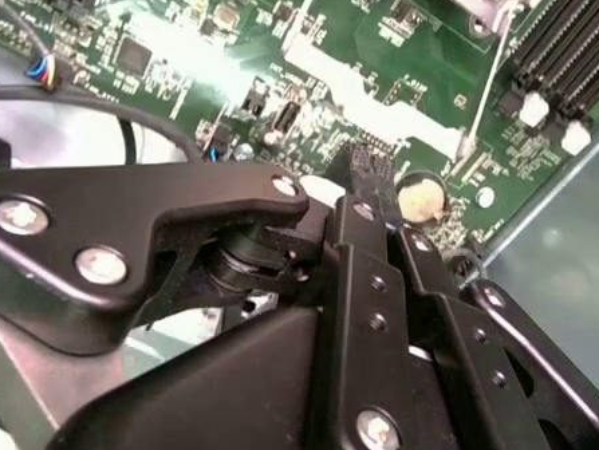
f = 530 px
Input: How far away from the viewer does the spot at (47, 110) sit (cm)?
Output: 22.5 cm
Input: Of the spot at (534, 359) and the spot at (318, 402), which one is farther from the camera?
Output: The spot at (534, 359)
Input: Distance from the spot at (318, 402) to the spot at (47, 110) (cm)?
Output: 20.1 cm
